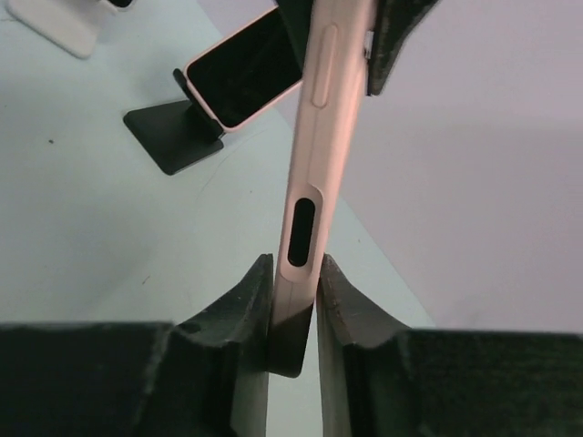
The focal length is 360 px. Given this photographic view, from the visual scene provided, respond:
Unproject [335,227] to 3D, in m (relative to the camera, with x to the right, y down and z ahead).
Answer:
(0.069, 0.010, 0.617)

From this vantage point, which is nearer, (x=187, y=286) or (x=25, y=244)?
(x=25, y=244)

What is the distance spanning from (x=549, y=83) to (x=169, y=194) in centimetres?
56.7

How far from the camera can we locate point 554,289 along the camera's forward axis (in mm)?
659

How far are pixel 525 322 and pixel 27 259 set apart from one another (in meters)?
0.809

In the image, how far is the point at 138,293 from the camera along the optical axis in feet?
0.848

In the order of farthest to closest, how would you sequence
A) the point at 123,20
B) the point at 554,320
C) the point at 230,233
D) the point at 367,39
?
the point at 554,320 → the point at 123,20 → the point at 230,233 → the point at 367,39

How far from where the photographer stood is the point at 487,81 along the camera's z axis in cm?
54.9

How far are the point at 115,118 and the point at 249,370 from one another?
12.65 inches

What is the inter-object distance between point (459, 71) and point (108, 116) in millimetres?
505

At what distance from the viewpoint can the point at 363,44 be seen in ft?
0.281

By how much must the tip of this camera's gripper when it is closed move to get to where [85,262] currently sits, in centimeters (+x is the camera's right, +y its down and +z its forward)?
(-14.0, 1.1, 8.8)

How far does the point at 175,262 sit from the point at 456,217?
0.530 m

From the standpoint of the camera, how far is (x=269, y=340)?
0.104 metres

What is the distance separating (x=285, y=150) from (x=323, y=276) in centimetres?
51.0

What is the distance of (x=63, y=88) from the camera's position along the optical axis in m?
0.293

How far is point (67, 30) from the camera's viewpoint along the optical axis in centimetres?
32.2

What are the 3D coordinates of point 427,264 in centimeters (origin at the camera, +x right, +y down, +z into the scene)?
(26.1, 8.5, 70.3)

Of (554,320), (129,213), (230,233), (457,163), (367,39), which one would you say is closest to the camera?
(367,39)

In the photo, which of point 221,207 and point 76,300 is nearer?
point 76,300

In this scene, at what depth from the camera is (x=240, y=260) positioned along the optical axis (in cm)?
37.0

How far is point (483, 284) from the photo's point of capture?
69.1 cm

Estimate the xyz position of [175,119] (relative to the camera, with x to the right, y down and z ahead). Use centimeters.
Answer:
(-13.1, -11.1, 38.5)

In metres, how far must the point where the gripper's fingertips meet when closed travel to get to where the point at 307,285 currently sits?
0.051

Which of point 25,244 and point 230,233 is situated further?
point 230,233

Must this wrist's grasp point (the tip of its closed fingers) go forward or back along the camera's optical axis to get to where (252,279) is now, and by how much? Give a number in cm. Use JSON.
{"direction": "back", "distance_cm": 3.7}

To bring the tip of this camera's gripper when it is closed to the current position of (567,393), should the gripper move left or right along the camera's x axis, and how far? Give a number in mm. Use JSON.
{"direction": "right", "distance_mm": 24}
